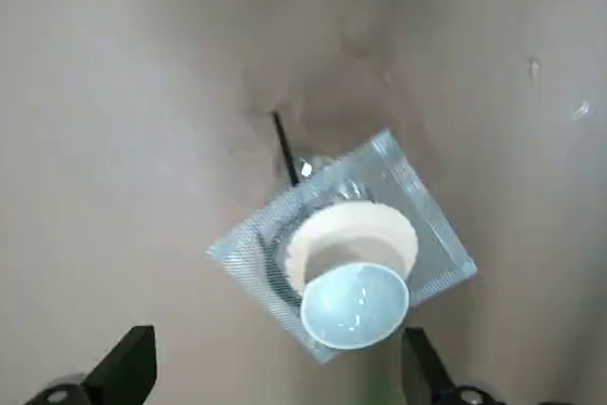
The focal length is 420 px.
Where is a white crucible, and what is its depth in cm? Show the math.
Location: (353, 300)
Edges: (301, 306), (409, 306)
Size in pixels = 409 - 301 = 108 px
Actual size ~ 6.6 cm
Depth = focal length * actual size / size in pixels = 420 * 6.6 / 108 = 25.7 cm
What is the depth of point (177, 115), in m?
0.334
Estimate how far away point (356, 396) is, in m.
0.527
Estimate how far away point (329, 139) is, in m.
0.362
